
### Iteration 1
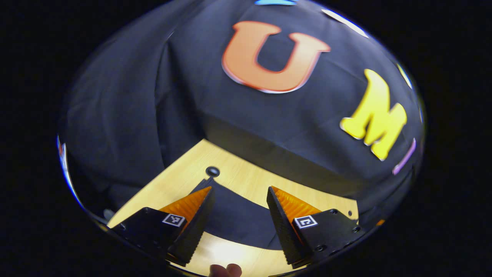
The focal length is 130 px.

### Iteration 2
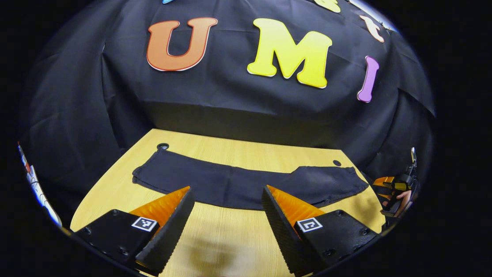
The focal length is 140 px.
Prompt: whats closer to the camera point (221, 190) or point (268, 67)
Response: Point (221, 190) is nearer.

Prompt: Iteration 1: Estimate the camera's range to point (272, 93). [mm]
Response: Its depth is about 374 millimetres.

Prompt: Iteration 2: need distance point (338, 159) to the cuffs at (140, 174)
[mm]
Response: That's roughly 991 millimetres.

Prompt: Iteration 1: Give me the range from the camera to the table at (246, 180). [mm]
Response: It's 483 millimetres away.

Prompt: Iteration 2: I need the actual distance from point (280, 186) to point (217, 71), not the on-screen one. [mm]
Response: 555 millimetres

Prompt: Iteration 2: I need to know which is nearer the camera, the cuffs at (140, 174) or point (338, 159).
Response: The nearer one is the cuffs at (140, 174).

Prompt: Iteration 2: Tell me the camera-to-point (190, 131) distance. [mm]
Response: Point (190, 131) sits about 673 millimetres away.

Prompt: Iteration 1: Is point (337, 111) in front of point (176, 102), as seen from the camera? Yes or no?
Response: yes

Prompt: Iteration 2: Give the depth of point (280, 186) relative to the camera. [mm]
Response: I'd say 471 millimetres.

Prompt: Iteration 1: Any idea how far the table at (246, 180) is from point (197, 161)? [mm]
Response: Best guess: 220 millimetres.

